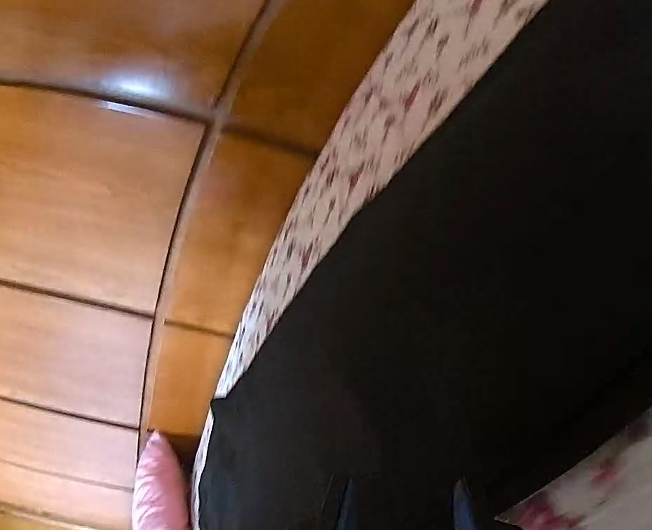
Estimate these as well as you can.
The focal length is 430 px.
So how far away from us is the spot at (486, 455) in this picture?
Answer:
12.6 cm.
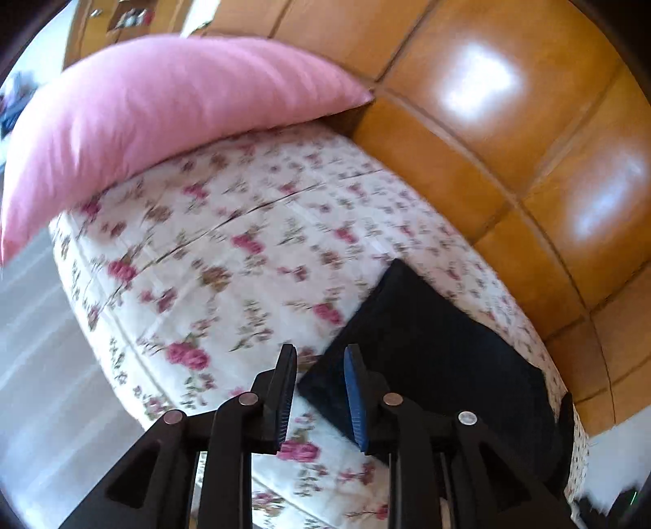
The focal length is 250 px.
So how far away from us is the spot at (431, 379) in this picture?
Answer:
19.8 cm.
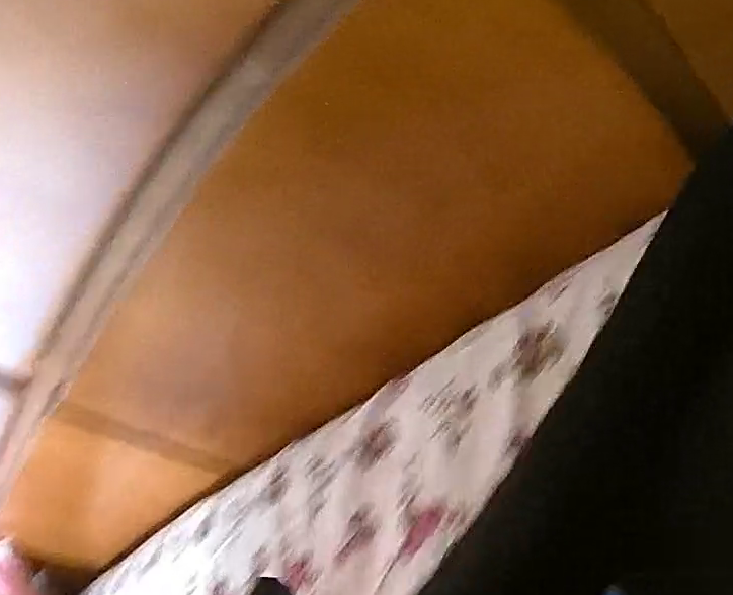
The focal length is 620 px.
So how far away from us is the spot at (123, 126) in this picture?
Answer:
24.5 cm.
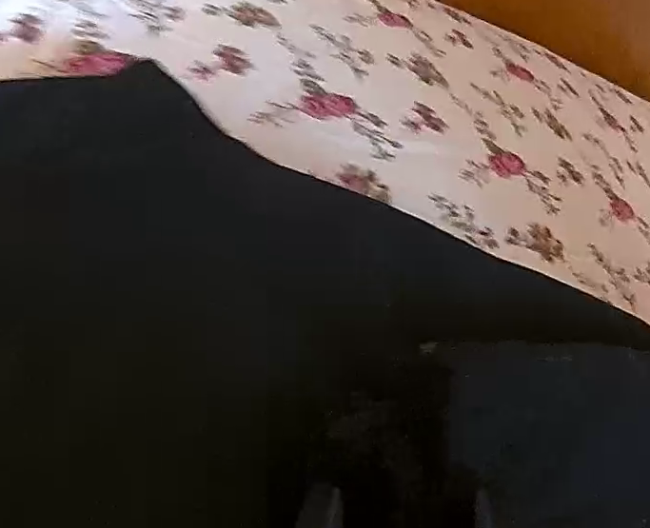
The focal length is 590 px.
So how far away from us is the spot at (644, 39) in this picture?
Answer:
50.0 cm.
